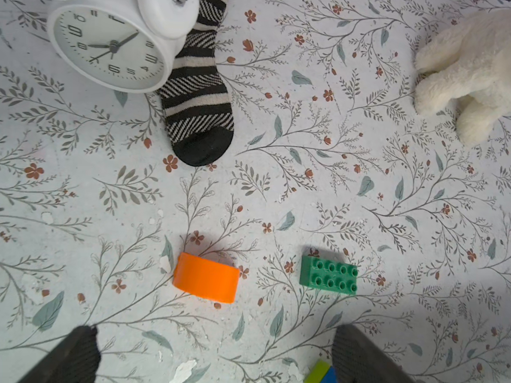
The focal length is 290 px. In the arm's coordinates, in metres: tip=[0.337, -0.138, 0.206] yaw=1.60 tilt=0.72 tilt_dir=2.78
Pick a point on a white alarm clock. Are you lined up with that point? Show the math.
White alarm clock: at (116, 42)
Spot straight below the gripper: (158, 271)
Error right in the picture ≈ -0.048 m
Error up in the picture ≈ 0.183 m
Picture right, in the arm's axes = (cos(yaw), sin(yaw)) = (cos(1.60), sin(1.60)) = (-0.029, 1.000)
Picture up, in the arm's axes = (-sin(yaw), cos(yaw)) = (-1.000, -0.029)
Move = error right · picture right + error up · picture up = -0.048 · (-0.029, 1.000) + 0.183 · (-1.000, -0.029) = (-0.182, -0.053) m
Goal = tip + move = (0.337, -0.138) + (-0.182, -0.053) = (0.155, -0.191) m
Distance to move = √((-0.182)² + (-0.053)²) = 0.190 m
Lined up (within 0.02 m)? 0.190 ≥ 0.02, so no
